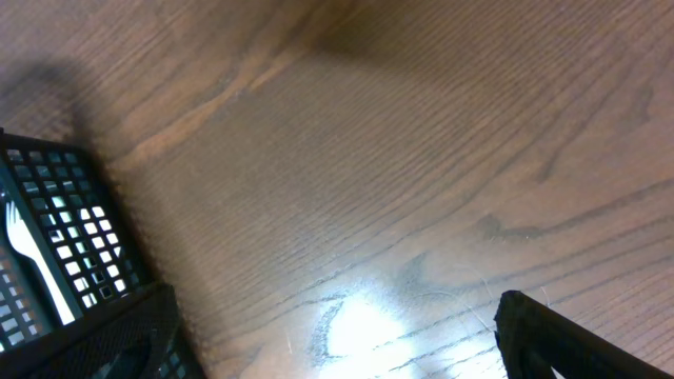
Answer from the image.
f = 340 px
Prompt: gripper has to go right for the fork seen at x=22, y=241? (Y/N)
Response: N.

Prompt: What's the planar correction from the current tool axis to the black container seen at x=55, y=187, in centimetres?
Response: Left by 20.3 centimetres, down by 3.1 centimetres.

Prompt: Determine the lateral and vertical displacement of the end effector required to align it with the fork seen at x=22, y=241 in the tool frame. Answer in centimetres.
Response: Left by 27.8 centimetres, down by 9.7 centimetres.

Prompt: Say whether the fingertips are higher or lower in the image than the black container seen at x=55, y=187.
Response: Lower.

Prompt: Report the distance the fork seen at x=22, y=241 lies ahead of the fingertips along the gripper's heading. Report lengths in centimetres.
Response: Roughly 18.0 centimetres.

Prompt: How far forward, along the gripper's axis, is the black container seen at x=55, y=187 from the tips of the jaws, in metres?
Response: Roughly 0.150 metres.

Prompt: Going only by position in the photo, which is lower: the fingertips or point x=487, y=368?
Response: Point x=487, y=368.

